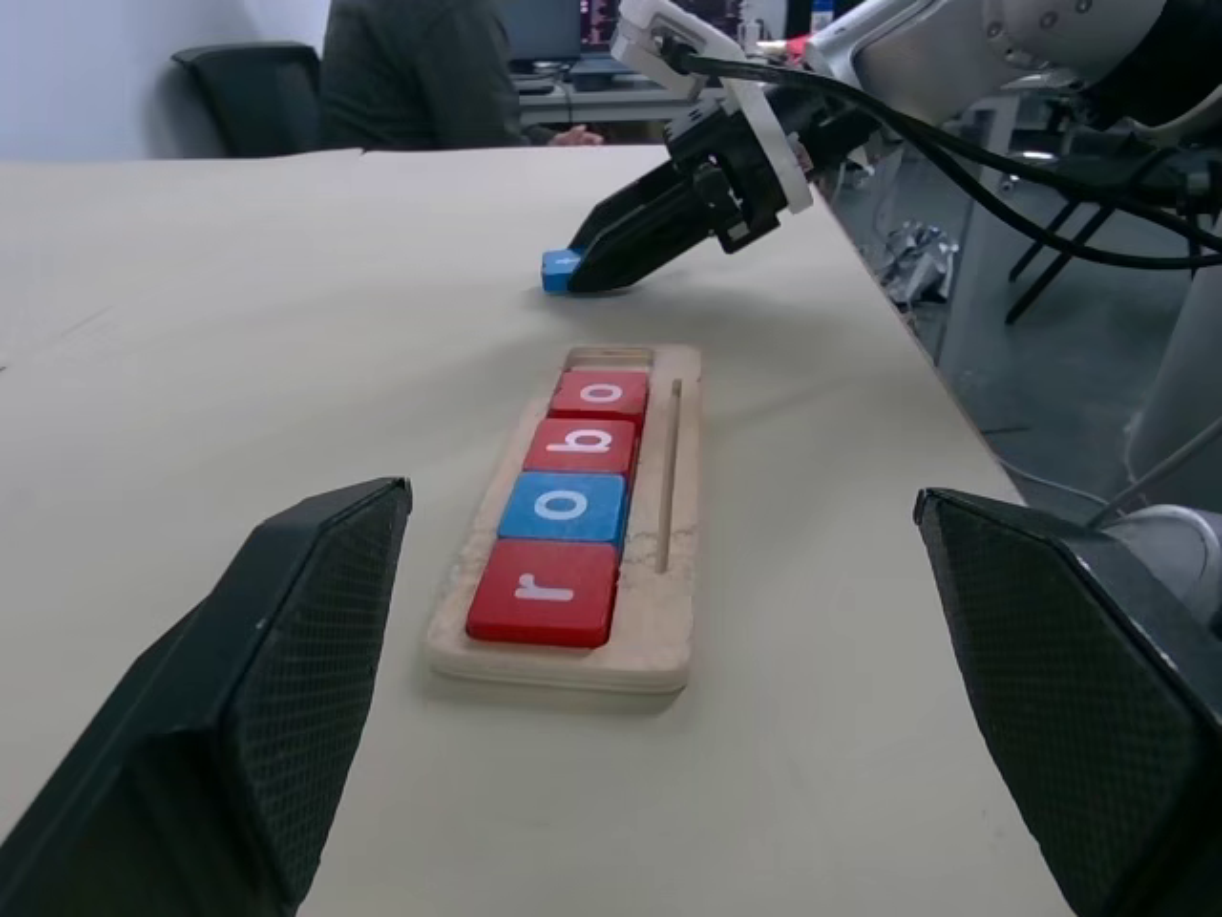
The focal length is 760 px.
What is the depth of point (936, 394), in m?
0.270
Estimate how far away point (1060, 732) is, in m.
0.070
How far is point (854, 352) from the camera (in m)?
0.296
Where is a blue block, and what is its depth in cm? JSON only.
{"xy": [554, 507], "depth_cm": 19.4}
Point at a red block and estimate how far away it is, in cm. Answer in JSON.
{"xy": [545, 593], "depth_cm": 16.7}
